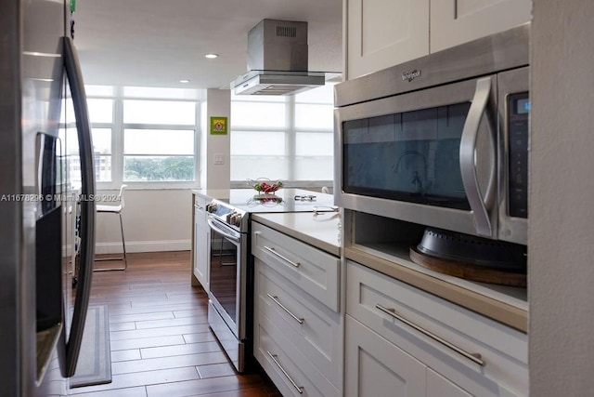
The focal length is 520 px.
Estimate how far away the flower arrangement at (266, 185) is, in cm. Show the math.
Endpoints: (251, 185), (283, 185)
Physical size ≈ 24.0 cm
Size in pixels = 283 − 251 = 32 px
Depth = focal length × physical size ÷ size in pixels = 520 × 24.0 ÷ 32 = 390.0 cm
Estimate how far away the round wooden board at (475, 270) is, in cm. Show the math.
Endpoints: (409, 256), (526, 284)
Physical size ≈ 27.2 cm
Size in pixels = √((526 − 409)² + (284 − 256)²) = 120 px
Depth = focal length × physical size ÷ size in pixels = 520 × 27.2 ÷ 120 = 117.9 cm
